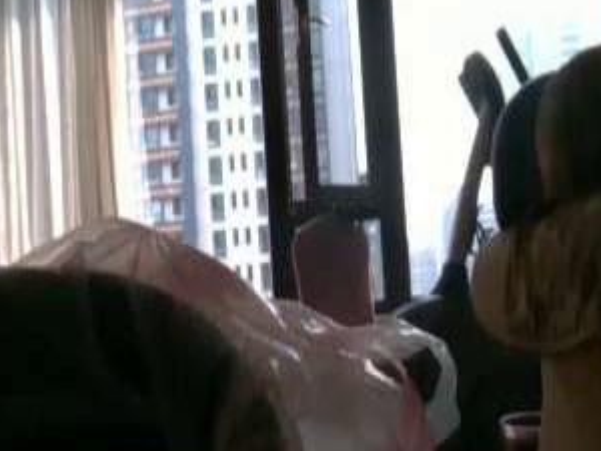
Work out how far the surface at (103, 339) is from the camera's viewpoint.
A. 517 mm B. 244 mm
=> B.
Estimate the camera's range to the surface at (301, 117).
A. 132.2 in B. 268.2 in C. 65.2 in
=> A.
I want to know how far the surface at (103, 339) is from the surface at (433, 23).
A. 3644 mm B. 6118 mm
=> A.
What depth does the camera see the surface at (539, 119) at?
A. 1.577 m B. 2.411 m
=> A.
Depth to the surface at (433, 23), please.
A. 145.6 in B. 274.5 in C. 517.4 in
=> A.
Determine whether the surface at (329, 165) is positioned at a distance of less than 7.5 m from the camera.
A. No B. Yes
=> B.
